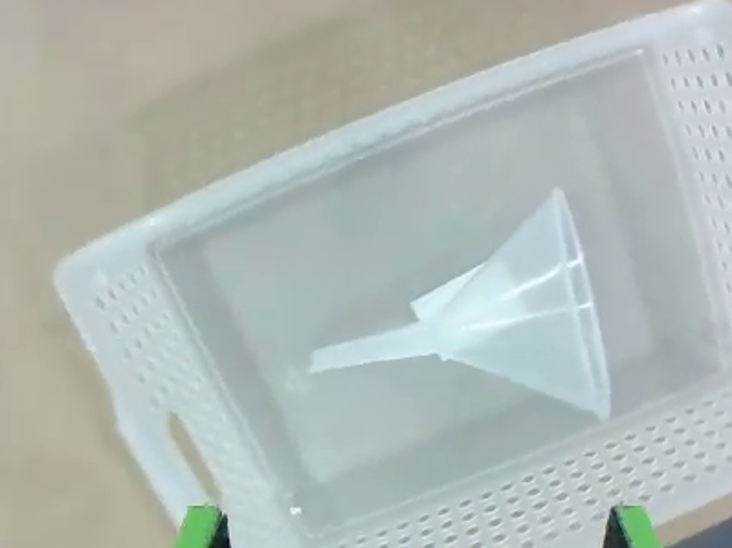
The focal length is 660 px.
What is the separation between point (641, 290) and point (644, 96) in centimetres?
10.2

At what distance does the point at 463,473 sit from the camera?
0.353m

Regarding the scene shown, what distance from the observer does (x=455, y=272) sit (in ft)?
1.074

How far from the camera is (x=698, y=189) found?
31.2 cm

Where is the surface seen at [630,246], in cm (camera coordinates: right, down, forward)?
(13.6, -1.6, 32.6)

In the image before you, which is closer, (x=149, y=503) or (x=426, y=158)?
(x=426, y=158)

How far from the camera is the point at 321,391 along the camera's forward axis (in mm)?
339

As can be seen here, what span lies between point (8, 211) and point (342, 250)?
0.178 metres

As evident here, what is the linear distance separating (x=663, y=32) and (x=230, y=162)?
202mm

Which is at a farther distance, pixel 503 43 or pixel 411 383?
pixel 411 383

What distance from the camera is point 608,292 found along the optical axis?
0.331m

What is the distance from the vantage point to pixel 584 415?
0.348 meters

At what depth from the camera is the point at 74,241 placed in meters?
0.319

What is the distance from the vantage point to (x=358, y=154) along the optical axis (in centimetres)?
31.2

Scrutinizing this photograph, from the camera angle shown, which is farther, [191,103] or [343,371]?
[343,371]

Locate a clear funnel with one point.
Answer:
(512, 327)

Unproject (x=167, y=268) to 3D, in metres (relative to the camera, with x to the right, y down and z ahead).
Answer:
(-0.099, -0.004, 0.322)

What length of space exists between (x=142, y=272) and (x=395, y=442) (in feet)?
0.519
